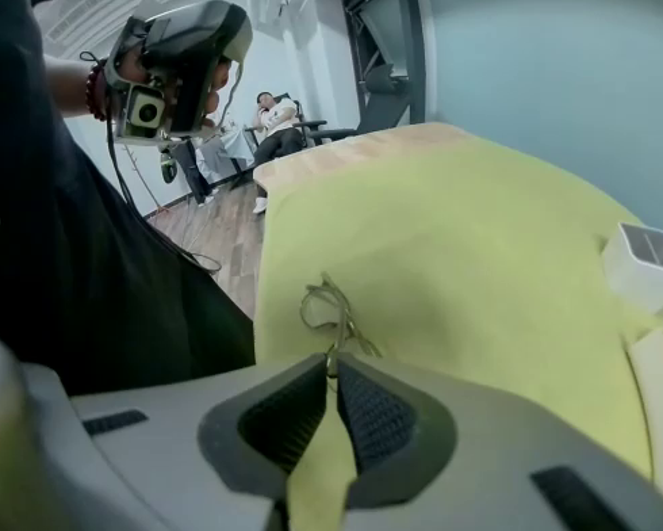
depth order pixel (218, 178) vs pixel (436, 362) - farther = pixel (218, 178)
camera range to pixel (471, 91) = 72.5 cm
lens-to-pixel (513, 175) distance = 34.6 cm
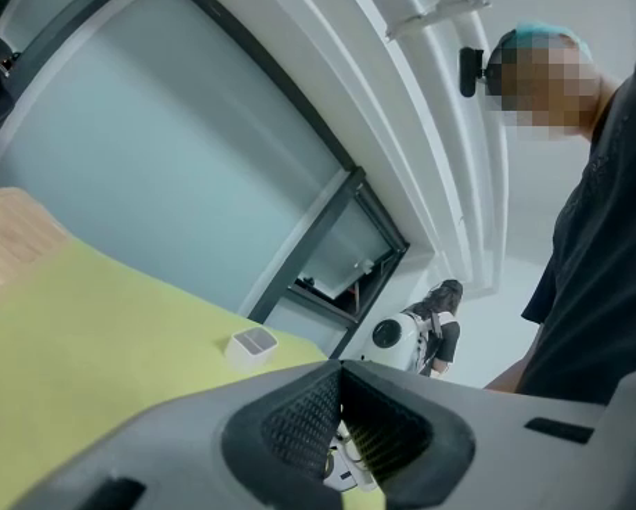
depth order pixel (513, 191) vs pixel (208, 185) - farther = pixel (513, 191)
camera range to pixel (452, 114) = 73.7 cm
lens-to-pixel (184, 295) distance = 64.9 cm
